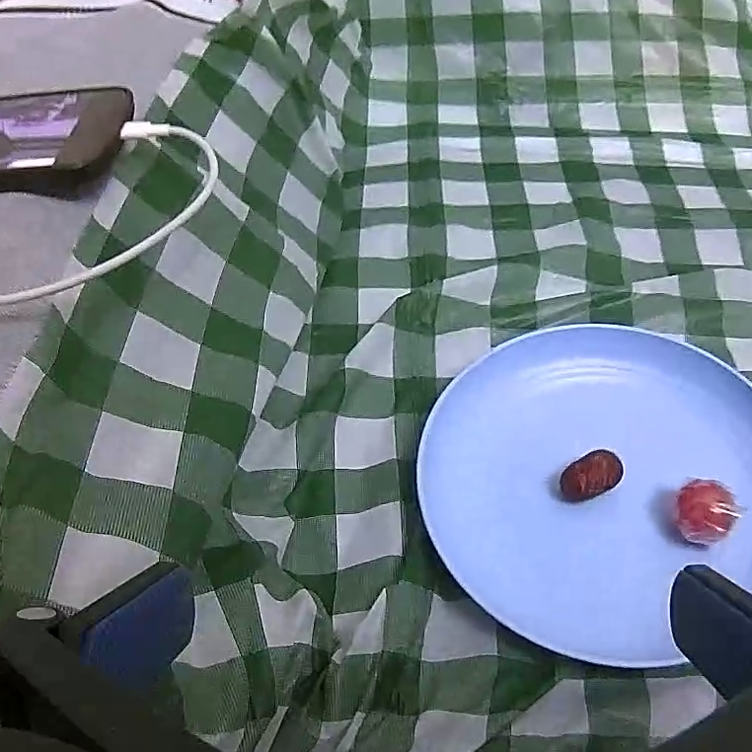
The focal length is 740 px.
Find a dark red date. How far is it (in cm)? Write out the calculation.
Pixel: (593, 475)
Edge pixels: (559, 491), (620, 460)
Span in the image = sqrt((620 - 559)**2 + (491 - 460)**2) = 68 px
Physical span ~ 3.3 cm
Distance from the camera = focal length * physical span / span in the image = 740 * 3.3 / 68 = 35.9 cm
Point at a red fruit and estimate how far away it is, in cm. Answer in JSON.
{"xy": [708, 510], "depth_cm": 32.8}
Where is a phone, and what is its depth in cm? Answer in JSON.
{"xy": [55, 141], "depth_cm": 29.0}
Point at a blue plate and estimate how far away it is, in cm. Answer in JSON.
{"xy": [576, 577], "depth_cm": 33.0}
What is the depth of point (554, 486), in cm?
36.3
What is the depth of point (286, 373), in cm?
40.3
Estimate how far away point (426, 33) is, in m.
0.596
